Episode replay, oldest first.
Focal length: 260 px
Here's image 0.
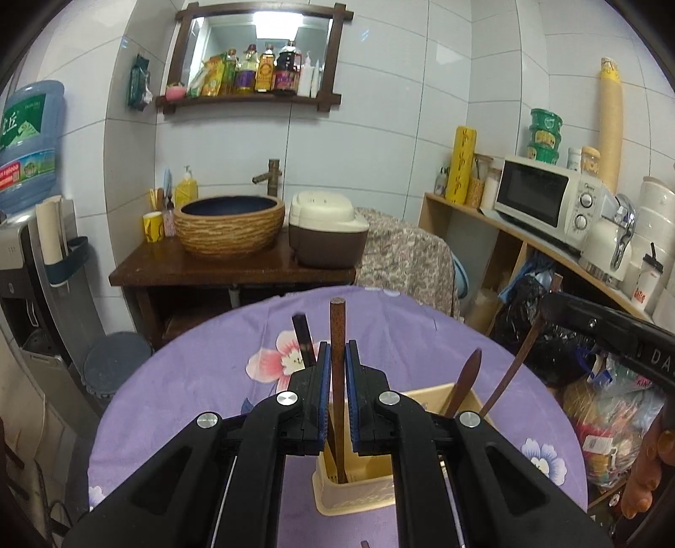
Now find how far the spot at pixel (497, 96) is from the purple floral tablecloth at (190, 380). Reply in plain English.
I'd say 1484 millimeters.
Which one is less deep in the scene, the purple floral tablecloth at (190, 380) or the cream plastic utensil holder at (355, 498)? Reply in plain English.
Closer: the cream plastic utensil holder
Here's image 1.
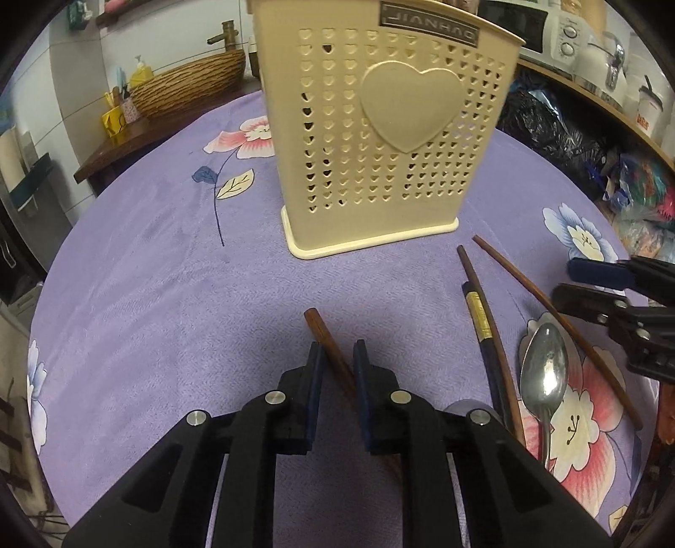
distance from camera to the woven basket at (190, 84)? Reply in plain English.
It's about 430 millimeters away.
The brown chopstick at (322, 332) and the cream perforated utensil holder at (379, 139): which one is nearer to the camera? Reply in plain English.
The cream perforated utensil holder sits closer.
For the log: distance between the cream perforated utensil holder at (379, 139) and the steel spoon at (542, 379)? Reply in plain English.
Somewhere around 154 millimeters.
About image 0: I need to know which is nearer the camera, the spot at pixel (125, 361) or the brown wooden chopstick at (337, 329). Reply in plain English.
Should be the brown wooden chopstick at (337, 329).
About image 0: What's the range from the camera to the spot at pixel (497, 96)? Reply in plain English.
795 millimeters from the camera.
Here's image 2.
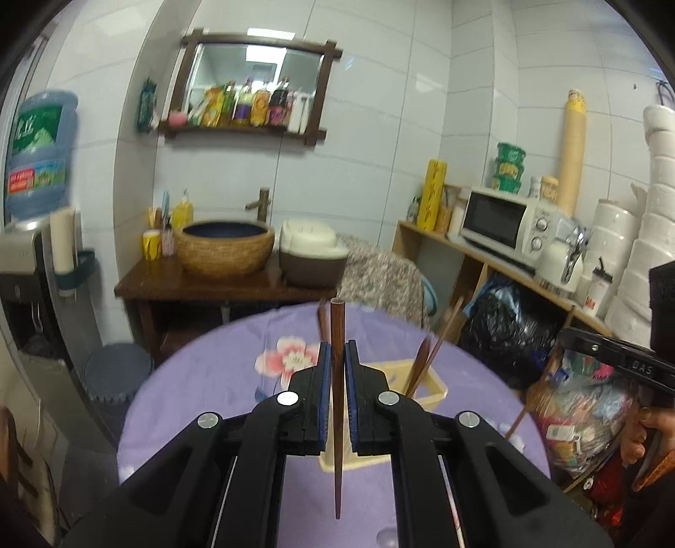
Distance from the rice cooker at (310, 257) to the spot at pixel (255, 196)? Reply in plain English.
Roughly 539 millimeters in a straight line.
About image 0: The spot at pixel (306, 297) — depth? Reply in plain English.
Its depth is about 534 millimeters.
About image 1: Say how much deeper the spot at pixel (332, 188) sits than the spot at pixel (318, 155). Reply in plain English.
The gap is 20 millimeters.
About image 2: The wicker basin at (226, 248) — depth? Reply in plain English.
It's about 741 millimeters away.
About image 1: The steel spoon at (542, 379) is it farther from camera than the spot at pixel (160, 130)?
no
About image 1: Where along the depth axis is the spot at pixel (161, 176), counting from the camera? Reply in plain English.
Around 242 millimeters.
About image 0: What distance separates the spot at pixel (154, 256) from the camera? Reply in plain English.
701 millimeters or so.
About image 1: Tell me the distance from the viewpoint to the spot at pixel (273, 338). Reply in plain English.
The spot at pixel (273, 338) sits about 133 millimeters away.
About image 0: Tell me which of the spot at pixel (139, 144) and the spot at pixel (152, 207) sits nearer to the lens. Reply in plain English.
The spot at pixel (139, 144) is closer.
